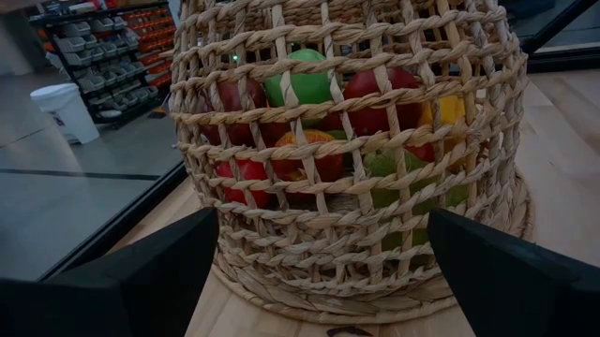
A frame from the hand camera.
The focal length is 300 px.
| estimated 3D distance, the spot at pixel (x=147, y=163) to the spot at pixel (x=52, y=174) | 110 cm |
| estimated 3D distance, the spot at pixel (x=369, y=43) to the spot at pixel (x=226, y=289) | 24 cm |
| estimated 3D distance, the spot at pixel (x=348, y=54) to the spot at pixel (x=204, y=25) | 10 cm |
| the spot at pixel (x=369, y=43) z distance from camera | 17 cm |
| farther from camera (the spot at pixel (x=147, y=163) vs the spot at pixel (x=226, y=289)) | the spot at pixel (x=147, y=163) |
| distance camera to the spot at pixel (x=52, y=174) | 312 cm |
| closer to camera (the spot at pixel (x=517, y=191) vs the spot at pixel (x=204, y=25)) | the spot at pixel (x=204, y=25) |
| the spot at pixel (x=348, y=54) depth value | 18 cm |
